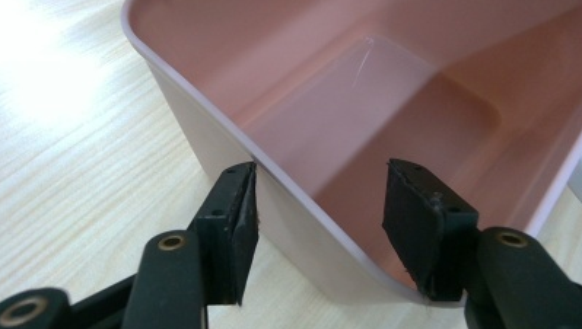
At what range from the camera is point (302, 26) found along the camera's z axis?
22.5 cm

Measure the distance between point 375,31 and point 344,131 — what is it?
113 mm

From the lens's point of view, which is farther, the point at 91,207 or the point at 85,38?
the point at 85,38

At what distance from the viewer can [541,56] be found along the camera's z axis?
210mm

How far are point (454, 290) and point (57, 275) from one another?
22.5 centimetres

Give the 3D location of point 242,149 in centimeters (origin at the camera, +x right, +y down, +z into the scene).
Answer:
(-1.4, -0.5, 9.7)

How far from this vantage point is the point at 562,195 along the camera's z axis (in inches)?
8.96

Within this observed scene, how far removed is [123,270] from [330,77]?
208 millimetres

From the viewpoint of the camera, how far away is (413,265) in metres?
0.08

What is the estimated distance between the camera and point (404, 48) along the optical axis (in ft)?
0.94

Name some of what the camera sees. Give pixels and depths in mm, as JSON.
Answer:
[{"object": "box wall", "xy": [280, 179], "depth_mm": 86}]

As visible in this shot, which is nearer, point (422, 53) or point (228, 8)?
point (228, 8)

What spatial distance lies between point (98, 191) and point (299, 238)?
17.3cm

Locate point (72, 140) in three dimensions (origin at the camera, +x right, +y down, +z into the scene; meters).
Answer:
(-0.166, -0.018, 0.242)

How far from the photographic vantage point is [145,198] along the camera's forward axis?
221 mm

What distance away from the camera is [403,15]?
0.877 ft

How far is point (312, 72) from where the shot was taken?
26.4cm
